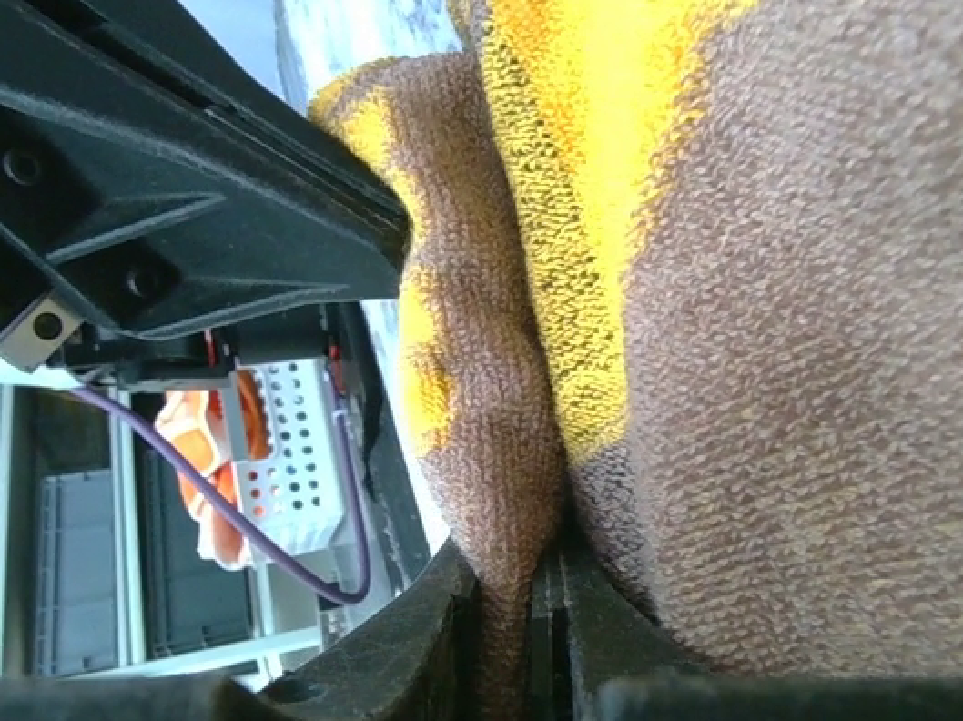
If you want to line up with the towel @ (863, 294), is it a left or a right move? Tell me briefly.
Right, judging by the image.
